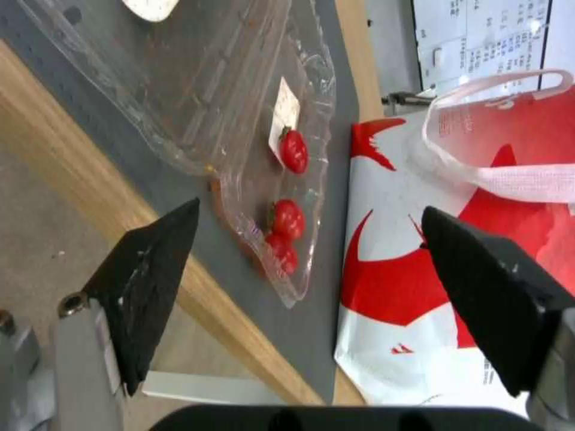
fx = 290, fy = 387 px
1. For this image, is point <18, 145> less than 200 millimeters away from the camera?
yep
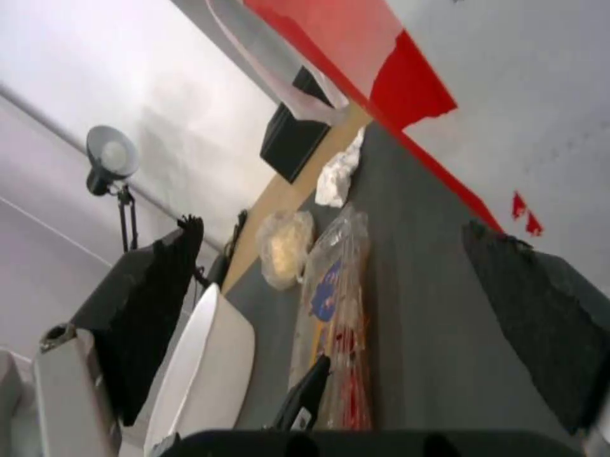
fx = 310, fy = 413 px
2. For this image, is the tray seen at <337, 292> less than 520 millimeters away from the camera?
yep
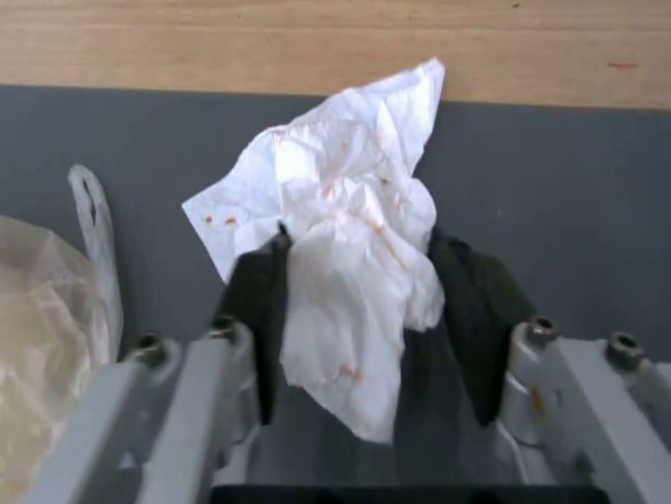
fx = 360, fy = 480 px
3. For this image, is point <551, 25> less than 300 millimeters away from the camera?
yep
